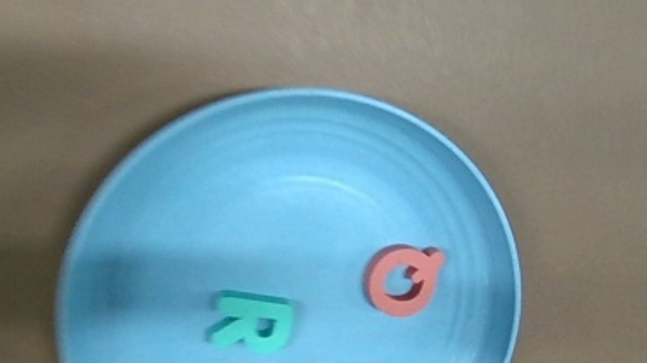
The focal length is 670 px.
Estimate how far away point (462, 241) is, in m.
0.302
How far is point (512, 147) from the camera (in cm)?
30.9
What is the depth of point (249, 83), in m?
0.283
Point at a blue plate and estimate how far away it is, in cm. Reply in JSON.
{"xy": [267, 192], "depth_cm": 28.7}
